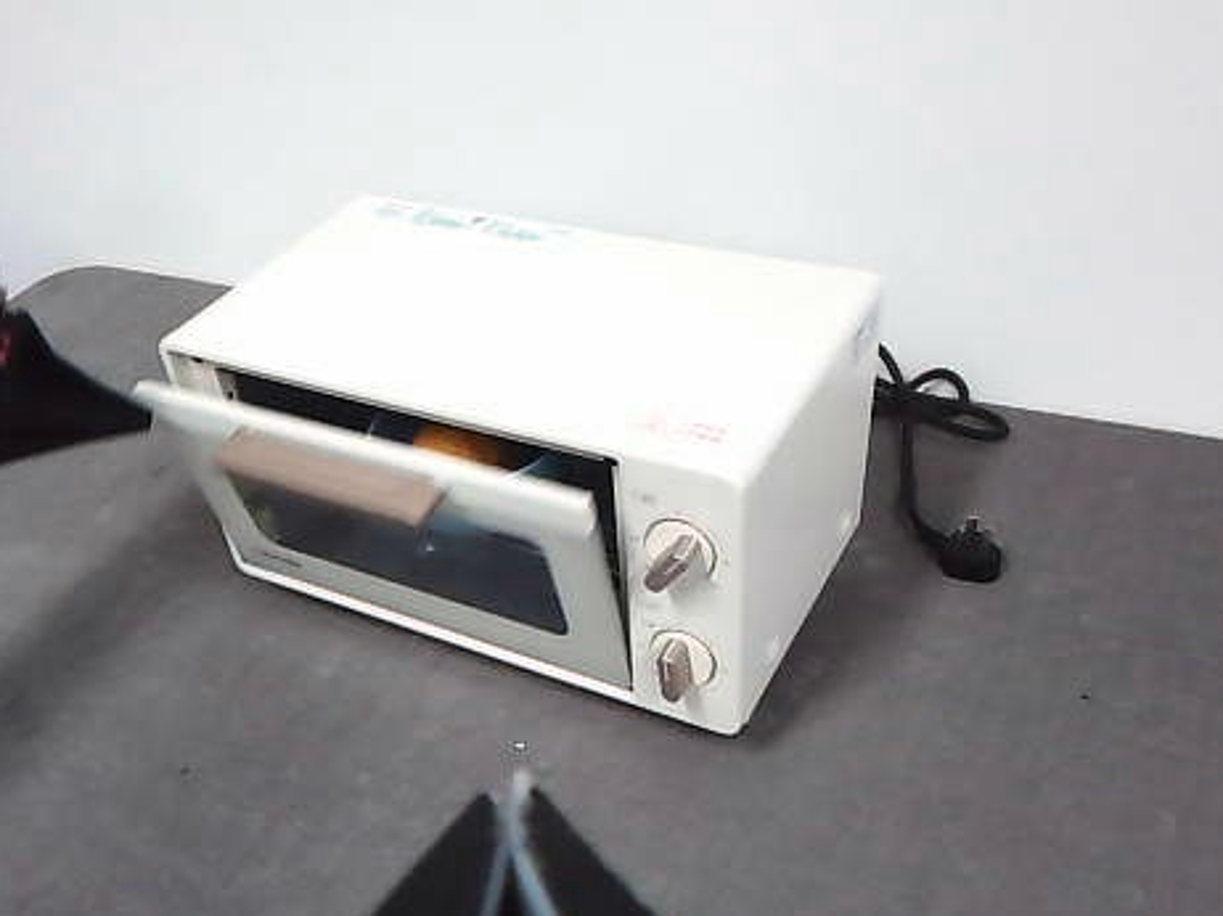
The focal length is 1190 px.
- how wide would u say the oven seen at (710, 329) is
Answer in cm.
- It's about 26.4 centimeters across.
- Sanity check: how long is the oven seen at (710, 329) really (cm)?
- About 41.3 centimeters.
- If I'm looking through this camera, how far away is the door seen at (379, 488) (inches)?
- The door seen at (379, 488) sits about 24.5 inches away.
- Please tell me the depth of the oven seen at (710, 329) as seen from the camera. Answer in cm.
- The camera is 63.2 centimeters from the oven seen at (710, 329).
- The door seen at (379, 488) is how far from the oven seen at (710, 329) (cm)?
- I'd say 19.4 centimeters.
